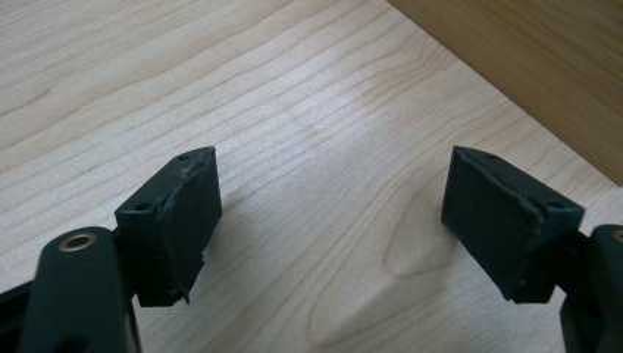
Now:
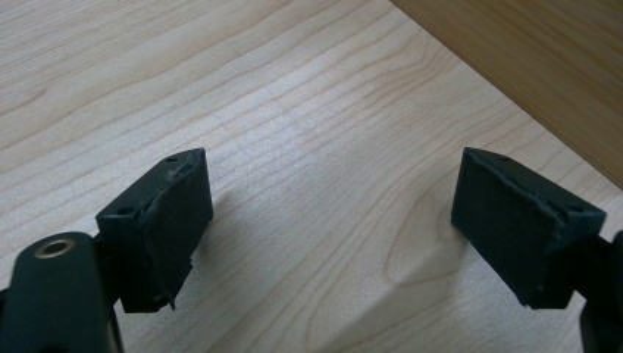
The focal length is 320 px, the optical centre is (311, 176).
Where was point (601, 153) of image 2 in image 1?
[594, 147]
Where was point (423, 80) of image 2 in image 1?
[421, 77]
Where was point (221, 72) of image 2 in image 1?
[222, 71]
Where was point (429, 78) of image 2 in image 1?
[426, 76]
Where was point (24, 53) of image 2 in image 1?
[29, 53]
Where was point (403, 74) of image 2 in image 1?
[401, 72]
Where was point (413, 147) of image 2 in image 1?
[411, 143]
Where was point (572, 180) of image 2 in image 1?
[566, 173]
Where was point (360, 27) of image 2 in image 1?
[359, 26]
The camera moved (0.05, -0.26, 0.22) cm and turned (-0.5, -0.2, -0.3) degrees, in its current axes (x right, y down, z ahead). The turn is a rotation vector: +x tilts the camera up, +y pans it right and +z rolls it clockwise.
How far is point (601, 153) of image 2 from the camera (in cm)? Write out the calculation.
In image 1: (594, 147)
Lens distortion: small
Corrected for the turn = (594, 147) rotated by (0.5, 0.2, 0.3) degrees = (596, 146)
Shift in y = 146 − 153 = -7 px, too small to triangulate
Estimated depth ≈ 10.4 cm
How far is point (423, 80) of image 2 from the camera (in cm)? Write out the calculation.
In image 1: (421, 77)
Lens distortion: small
Corrected for the turn = (421, 77) rotated by (0.5, 0.2, 0.3) degrees = (423, 74)
Shift in y = 74 − 80 = -6 px, too small to triangulate
Estimated depth ≈ 12.4 cm
